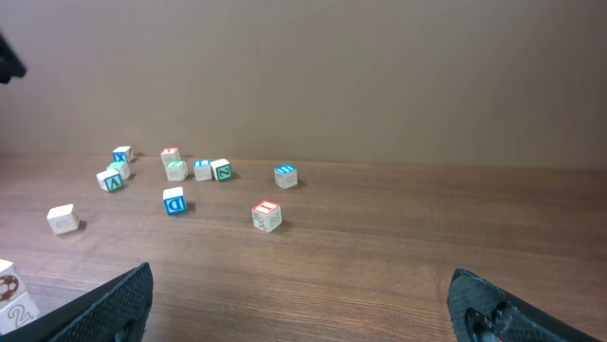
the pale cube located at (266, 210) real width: 3.9 cm
